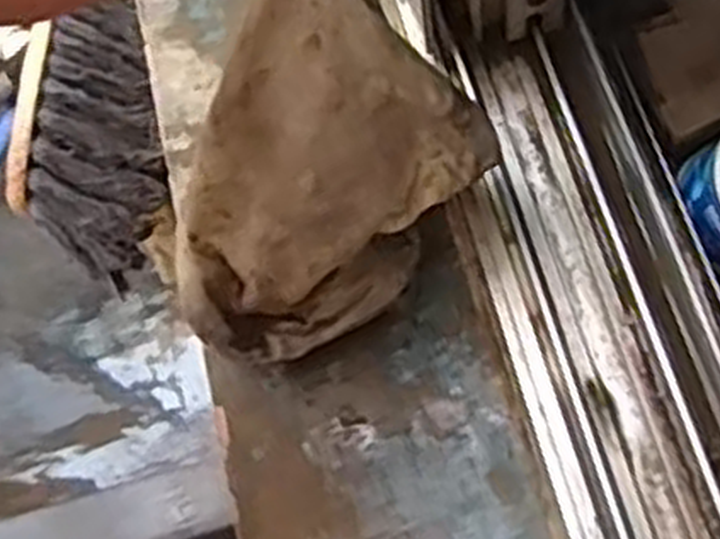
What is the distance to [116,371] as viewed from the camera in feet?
4.911

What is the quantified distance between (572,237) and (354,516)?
0.138 metres

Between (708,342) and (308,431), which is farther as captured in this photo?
(308,431)

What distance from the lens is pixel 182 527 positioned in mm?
1233

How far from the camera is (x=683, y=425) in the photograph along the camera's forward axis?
1.295 feet

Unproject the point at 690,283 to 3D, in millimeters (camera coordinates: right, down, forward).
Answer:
(126, 5, 416)

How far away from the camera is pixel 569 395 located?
16.05 inches

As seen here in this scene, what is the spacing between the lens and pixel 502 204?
0.443m

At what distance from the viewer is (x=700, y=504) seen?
1.253 ft

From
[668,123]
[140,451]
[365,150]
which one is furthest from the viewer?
[140,451]

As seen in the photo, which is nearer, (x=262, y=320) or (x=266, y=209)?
(x=266, y=209)

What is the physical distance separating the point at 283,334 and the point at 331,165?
0.339 ft

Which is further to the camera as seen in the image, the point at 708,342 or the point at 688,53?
the point at 688,53

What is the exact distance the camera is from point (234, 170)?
1.330 feet

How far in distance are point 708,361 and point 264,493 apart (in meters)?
0.182

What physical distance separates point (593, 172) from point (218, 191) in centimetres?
14.8

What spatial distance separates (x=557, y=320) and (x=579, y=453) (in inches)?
2.03

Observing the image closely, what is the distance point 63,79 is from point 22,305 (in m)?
0.777

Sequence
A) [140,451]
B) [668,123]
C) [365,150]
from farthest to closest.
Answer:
[140,451] → [668,123] → [365,150]

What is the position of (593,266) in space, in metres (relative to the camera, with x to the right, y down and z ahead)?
(0.091, -0.001, 0.429)

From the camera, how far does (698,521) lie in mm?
380

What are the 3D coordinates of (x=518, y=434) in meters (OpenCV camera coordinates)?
(0.063, 0.065, 0.440)

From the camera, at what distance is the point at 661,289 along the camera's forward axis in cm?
41.8
